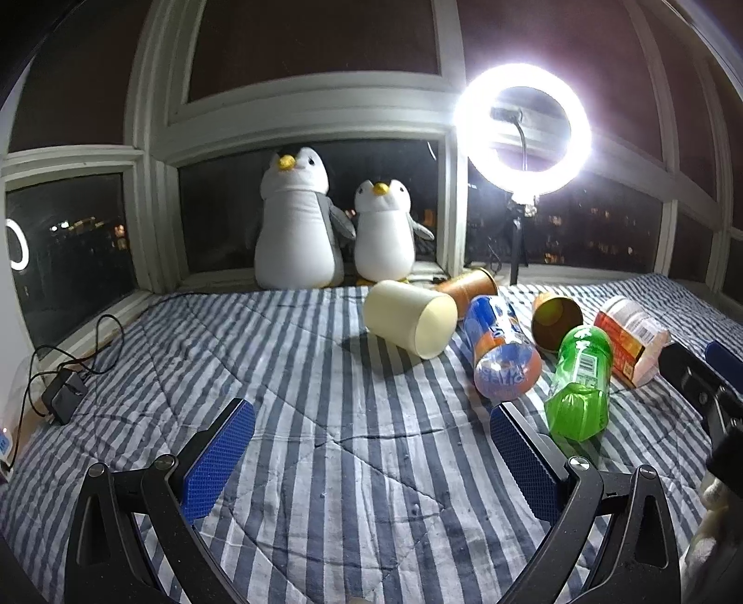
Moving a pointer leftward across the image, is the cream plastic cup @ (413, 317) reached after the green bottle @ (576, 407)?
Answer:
yes
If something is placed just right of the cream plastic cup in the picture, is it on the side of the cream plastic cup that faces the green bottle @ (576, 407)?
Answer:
yes
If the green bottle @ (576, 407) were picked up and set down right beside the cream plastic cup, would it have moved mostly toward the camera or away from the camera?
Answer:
away from the camera
